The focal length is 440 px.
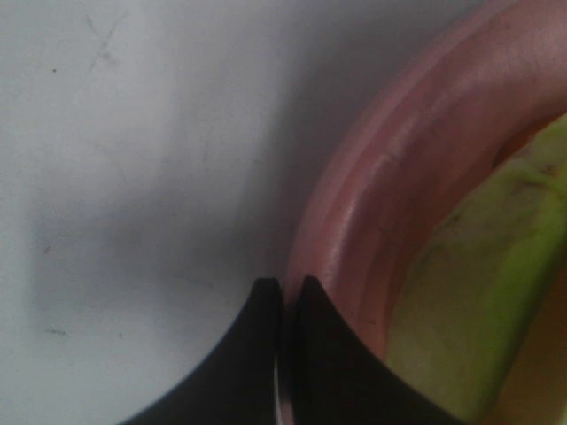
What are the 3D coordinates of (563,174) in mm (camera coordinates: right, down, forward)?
(75, -6, 120)

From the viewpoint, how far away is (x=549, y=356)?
119mm

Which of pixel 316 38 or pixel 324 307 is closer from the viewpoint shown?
pixel 324 307

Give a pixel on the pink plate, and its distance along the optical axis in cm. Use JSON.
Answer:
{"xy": [390, 177], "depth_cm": 13.1}

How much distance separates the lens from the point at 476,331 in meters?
0.13

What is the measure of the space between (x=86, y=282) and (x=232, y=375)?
0.241 ft

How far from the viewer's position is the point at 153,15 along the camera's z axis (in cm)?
11.4

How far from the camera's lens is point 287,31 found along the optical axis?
12.2 cm

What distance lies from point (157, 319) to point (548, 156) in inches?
4.79

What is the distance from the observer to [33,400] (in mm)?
133

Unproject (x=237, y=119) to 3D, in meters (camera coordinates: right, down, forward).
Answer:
(-0.013, -0.022, 0.125)

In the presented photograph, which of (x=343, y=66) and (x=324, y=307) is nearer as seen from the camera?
(x=324, y=307)

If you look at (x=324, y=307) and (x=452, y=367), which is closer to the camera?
(x=324, y=307)

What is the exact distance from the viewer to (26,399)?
13.3 centimetres

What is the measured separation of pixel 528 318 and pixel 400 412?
80 millimetres

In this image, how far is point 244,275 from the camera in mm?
137

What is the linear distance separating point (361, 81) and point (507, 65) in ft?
0.14

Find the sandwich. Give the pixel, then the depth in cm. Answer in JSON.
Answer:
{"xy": [483, 266], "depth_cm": 12.8}

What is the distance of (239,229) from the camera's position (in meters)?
0.13
